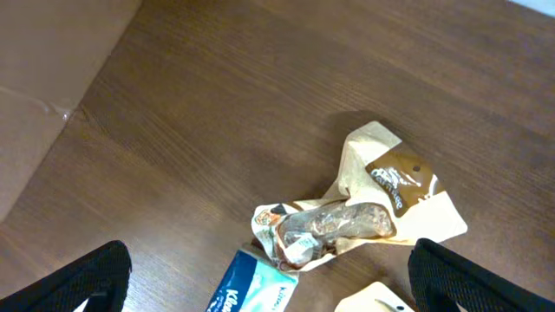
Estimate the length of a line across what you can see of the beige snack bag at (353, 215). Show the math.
True span ~ 19.9 cm
Endpoints: (276, 264), (430, 168)
Span in pixels = sqrt((430 - 276)**2 + (264 - 168)**2) = 181 px
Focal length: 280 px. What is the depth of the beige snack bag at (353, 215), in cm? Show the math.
Distance from the camera = focal length * true span / span in pixels = 280 * 19.9 / 181 = 30.8 cm
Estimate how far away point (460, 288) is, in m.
0.070
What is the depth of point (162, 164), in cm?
39.2
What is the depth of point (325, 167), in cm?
36.4
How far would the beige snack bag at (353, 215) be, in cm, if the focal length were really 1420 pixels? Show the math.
Distance from the camera = focal length * true span / span in pixels = 1420 * 19.9 / 181 = 156.1 cm
